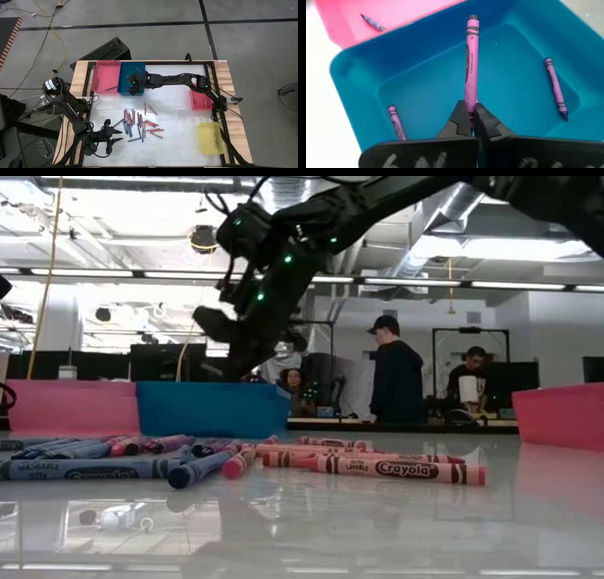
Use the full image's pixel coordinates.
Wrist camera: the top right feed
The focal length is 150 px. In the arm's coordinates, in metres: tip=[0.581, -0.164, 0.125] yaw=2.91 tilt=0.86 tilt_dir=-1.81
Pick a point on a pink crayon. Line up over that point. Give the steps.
Pink crayon: at (472, 65)
Spot straight below the gripper: (471, 110)
Gap right in the image ~ -0.001 m
Gap up in the image ~ 0.022 m
Image right, in the arm's axes = (cos(yaw), sin(yaw)) = (cos(2.91), sin(2.91)) = (-0.973, 0.230)
Image up, in the arm's axes = (-sin(yaw), cos(yaw)) = (-0.230, -0.973)
Move = gap right * image right + gap up * image up = -0.001 * (-0.973, 0.230) + 0.022 * (-0.230, -0.973) = (-0.004, -0.022) m
Goal = tip + move = (0.581, -0.164) + (-0.004, -0.022) = (0.577, -0.186) m
Length of the move = sqrt((-0.004)**2 + (-0.022)**2) = 0.022 m
Already lined up (within 0.02 m)? 0.022 >= 0.02, so no
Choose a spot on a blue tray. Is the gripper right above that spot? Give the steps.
Blue tray: at (362, 94)
Spot straight below the gripper: (471, 110)
Gap right in the image ~ -0.111 m
Gap up in the image ~ 0.031 m
Image right, in the arm's axes = (cos(yaw), sin(yaw)) = (cos(2.91), sin(2.91)) = (-0.973, 0.230)
Image up, in the arm's axes = (-sin(yaw), cos(yaw)) = (-0.230, -0.973)
Move = gap right * image right + gap up * image up = -0.111 * (-0.973, 0.230) + 0.031 * (-0.230, -0.973) = (0.101, -0.056) m
Goal = tip + move = (0.581, -0.164) + (0.101, -0.056) = (0.682, -0.220) m
Length of the move = sqrt(0.101**2 + (-0.056)**2) = 0.115 m
Lined up (within 0.02 m)? 0.115 >= 0.02, so no
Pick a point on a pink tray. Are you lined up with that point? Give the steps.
Pink tray: at (399, 19)
Spot straight below the gripper: (471, 110)
Gap right in the image ~ -0.099 m
Gap up in the image ~ 0.164 m
Image right, in the arm's axes = (cos(yaw), sin(yaw)) = (cos(2.91), sin(2.91)) = (-0.973, 0.230)
Image up, in the arm's axes = (-sin(yaw), cos(yaw)) = (-0.230, -0.973)
Move = gap right * image right + gap up * image up = -0.099 * (-0.973, 0.230) + 0.164 * (-0.230, -0.973) = (0.059, -0.182) m
Goal = tip + move = (0.581, -0.164) + (0.059, -0.182) = (0.640, -0.346) m
Length of the move = sqrt(0.059**2 + (-0.182)**2) = 0.191 m
Lined up (within 0.02 m)? 0.191 >= 0.02, so no
